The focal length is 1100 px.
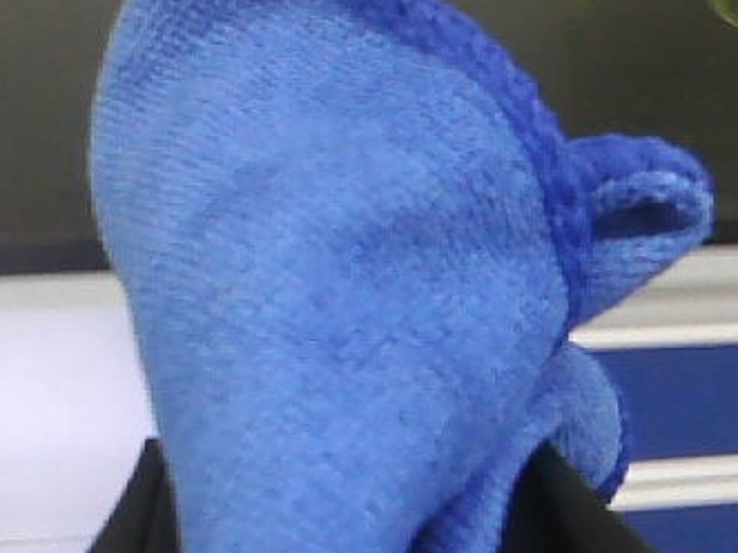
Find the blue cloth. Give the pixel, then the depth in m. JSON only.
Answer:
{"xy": [335, 264], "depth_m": 0.102}

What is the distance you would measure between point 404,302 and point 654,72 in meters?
0.666

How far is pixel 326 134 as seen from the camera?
10.8 cm

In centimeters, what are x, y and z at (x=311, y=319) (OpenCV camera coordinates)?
(-0.5, 0.4, 9.9)

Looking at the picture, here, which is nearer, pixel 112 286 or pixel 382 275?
pixel 382 275

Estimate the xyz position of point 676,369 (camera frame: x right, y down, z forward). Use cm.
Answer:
(19.2, 5.8, 69.9)

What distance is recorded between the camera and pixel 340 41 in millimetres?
114

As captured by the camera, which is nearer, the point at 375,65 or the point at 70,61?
the point at 375,65

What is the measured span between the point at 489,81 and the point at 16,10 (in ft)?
2.208

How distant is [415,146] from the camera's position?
4.26 inches

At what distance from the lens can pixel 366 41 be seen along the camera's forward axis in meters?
0.114

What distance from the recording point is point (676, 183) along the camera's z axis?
0.394 ft

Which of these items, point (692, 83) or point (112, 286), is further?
point (692, 83)

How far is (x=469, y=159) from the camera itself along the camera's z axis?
0.359ft

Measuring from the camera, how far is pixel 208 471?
0.093 meters

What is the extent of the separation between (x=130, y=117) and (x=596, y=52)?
0.665 metres

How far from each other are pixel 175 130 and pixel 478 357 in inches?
1.53

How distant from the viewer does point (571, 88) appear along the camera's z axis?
0.699 m
